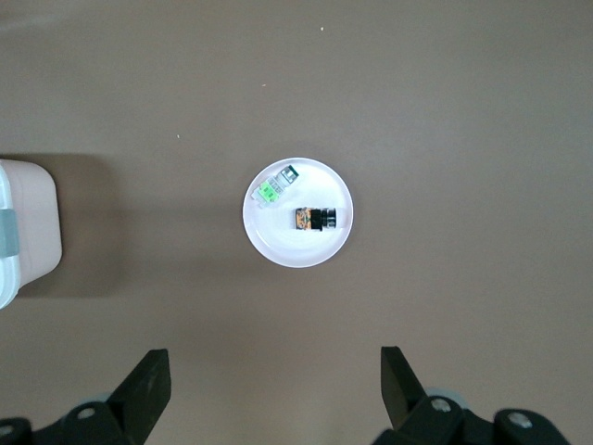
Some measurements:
The green component near 270,194: nearer than 7 in to the end effector's fingertips? Reply YES or NO. NO
Q: in the tool frame, how should the end effector translate to align with the orange switch near 315,220? Answer in a sentence. In its own frame, the gripper should go toward the orange switch near 315,220 by 1.7 in to the right and 0.6 in up.
how far till the fingertips are even with the orange switch near 315,220
Answer in a sentence. The forward distance from the fingertips along the tool axis to the orange switch near 315,220 is 17.0 in.
